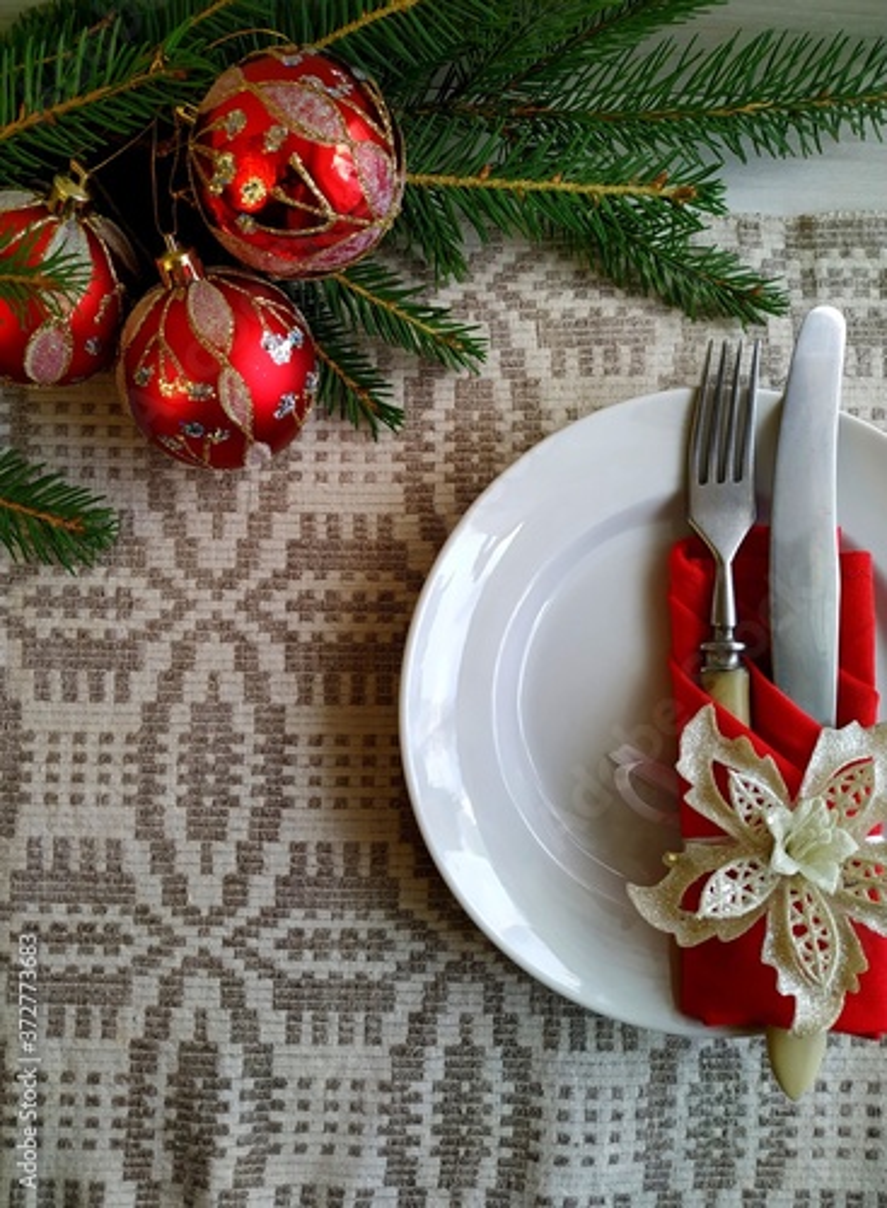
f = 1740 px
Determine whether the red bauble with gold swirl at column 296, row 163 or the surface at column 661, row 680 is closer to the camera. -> The red bauble with gold swirl at column 296, row 163 is in front.
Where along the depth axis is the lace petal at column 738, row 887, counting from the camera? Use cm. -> Roughly 52.4 cm from the viewpoint.
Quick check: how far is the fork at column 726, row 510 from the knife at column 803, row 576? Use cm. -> Best guess: 3.3 cm.
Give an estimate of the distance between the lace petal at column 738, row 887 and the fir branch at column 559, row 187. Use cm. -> They're about 22.4 cm apart.
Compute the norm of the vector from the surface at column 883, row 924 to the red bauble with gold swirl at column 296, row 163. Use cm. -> approx 28.1 cm
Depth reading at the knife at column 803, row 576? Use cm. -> The depth is 54.8 cm.
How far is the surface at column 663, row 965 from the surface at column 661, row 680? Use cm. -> ~9.2 cm
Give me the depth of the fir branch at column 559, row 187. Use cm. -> About 54.9 cm from the camera.
